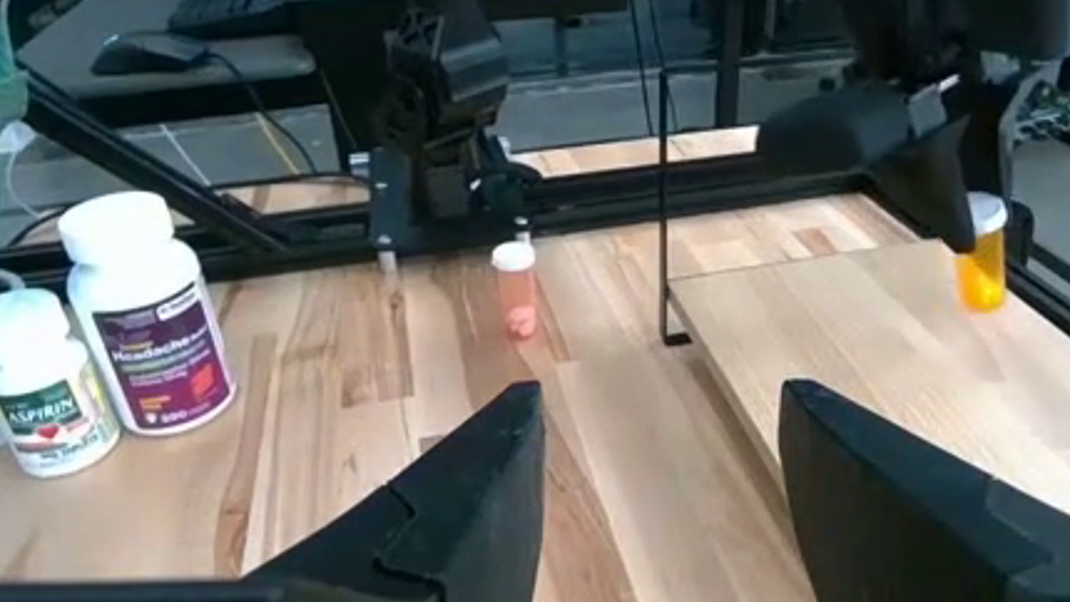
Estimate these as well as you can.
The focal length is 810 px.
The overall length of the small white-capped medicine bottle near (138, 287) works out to 0.13 metres.
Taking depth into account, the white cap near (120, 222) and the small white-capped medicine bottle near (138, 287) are 0.03 metres apart.
